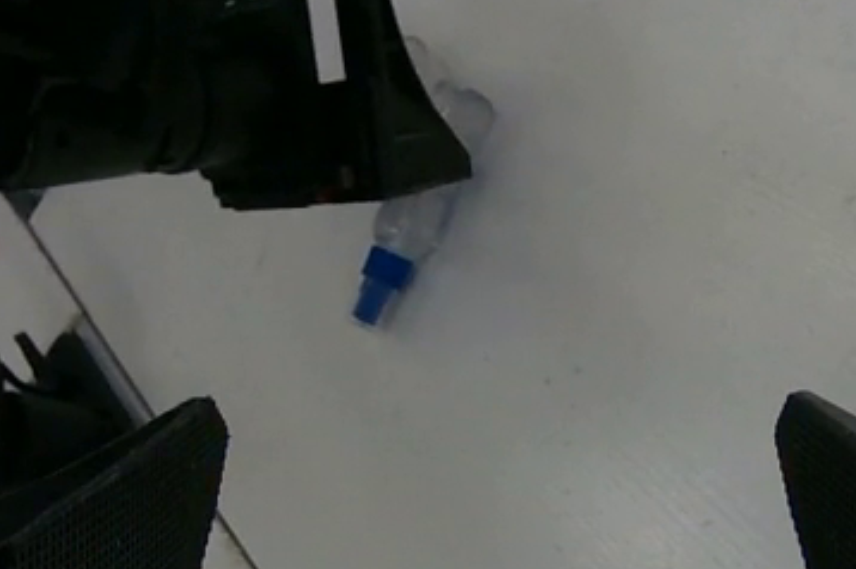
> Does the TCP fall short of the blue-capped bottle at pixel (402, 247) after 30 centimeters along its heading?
No
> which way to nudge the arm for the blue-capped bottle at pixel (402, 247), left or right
Hmm, left.
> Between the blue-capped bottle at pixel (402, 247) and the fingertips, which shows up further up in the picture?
In the picture, the blue-capped bottle at pixel (402, 247) appears further up.
